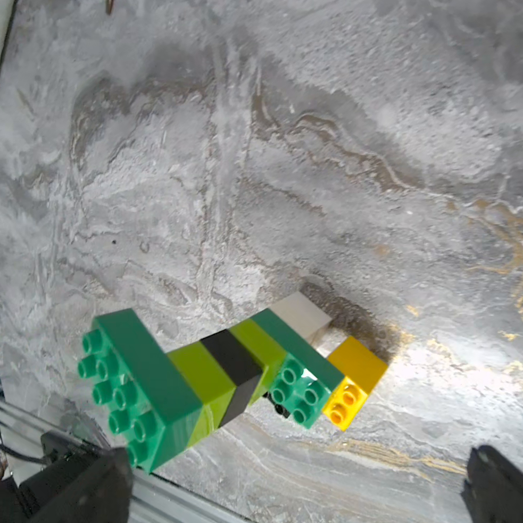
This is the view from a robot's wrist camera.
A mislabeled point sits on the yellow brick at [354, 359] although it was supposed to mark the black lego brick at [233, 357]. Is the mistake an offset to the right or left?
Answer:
Right.
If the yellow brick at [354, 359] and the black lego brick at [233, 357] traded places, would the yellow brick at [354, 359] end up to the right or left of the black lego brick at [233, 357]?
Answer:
Left.
